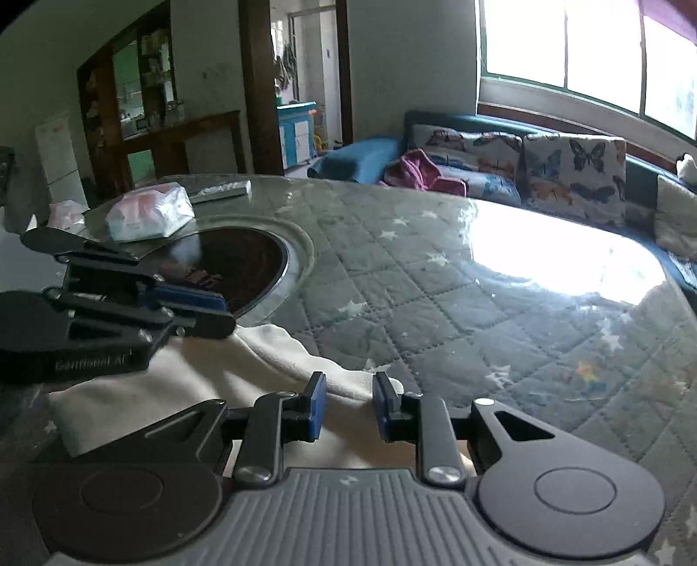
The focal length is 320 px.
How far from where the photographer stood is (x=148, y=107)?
251.7cm

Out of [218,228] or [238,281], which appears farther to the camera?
[218,228]

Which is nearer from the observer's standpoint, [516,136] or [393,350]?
[393,350]

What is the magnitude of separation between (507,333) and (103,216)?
2.533 feet

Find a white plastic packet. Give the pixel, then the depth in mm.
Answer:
[148,216], 383 mm

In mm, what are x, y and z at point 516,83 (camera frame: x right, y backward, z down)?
(1230, -1717, -1603)

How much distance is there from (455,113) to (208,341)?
193.2cm

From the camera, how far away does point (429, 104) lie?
5.292ft

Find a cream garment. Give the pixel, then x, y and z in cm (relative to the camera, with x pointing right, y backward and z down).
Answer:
(244, 375), at (-6.0, -17.7, 4.2)

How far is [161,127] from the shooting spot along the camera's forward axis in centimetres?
203.4

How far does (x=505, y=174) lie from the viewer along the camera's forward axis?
4.711 ft

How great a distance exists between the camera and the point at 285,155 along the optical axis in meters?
2.948

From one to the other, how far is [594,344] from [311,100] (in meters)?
4.568

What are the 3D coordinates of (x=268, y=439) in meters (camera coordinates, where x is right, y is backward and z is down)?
(-0.019, -0.072, 0.033)

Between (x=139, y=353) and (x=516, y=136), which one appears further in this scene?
(x=516, y=136)

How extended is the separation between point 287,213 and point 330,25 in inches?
179.78

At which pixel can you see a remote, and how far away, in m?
[222,190], 0.528 m

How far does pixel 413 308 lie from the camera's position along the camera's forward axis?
26.9 centimetres

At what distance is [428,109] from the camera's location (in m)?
1.635

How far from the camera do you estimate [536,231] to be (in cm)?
38.3

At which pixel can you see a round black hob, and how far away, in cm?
(235, 266), 34.4 cm
